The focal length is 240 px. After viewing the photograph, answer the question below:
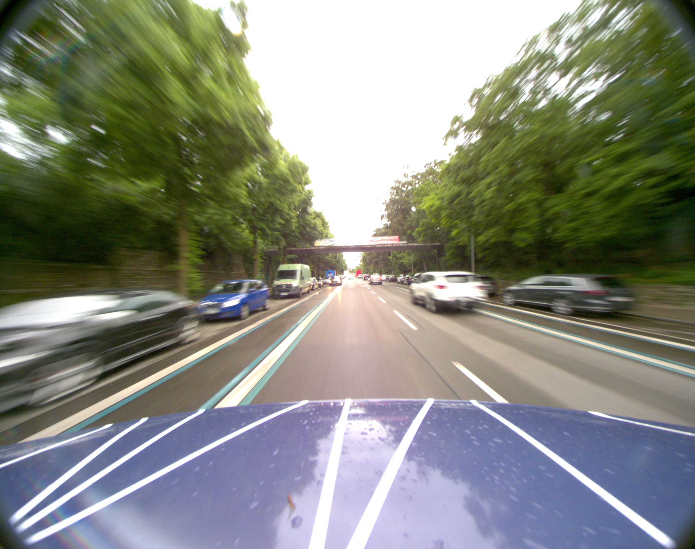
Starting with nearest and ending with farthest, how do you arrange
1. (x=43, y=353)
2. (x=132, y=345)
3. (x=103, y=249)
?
(x=43, y=353)
(x=132, y=345)
(x=103, y=249)

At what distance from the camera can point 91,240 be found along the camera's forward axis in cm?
1196

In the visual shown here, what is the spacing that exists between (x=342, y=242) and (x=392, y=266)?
3638cm

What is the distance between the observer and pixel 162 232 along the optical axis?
1642 cm

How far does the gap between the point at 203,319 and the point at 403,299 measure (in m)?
11.7

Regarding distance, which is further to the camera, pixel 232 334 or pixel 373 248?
pixel 373 248

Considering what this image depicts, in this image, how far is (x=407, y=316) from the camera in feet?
31.8

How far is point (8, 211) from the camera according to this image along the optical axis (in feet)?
33.0

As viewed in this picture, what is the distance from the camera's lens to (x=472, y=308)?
25.0ft

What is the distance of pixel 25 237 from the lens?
11.5 meters

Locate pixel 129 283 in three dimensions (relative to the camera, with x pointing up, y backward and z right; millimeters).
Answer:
(-339, -13769, -12377)

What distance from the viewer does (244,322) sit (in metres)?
8.97

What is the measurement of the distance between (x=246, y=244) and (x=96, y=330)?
23.2m

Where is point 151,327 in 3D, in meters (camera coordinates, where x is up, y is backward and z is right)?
(-0.97, -4.76, -3.84)

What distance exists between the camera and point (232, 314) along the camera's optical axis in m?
8.34

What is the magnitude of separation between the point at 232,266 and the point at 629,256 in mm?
31005

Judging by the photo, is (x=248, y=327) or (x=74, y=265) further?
(x=74, y=265)

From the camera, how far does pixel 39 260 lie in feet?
35.0

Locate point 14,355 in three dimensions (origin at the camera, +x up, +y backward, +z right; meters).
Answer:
(-0.93, -2.90, -3.98)

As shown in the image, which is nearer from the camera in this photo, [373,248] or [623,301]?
[623,301]

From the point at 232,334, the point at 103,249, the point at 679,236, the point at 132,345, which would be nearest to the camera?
the point at 132,345

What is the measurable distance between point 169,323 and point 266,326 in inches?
131

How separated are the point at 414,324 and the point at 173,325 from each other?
6.77m
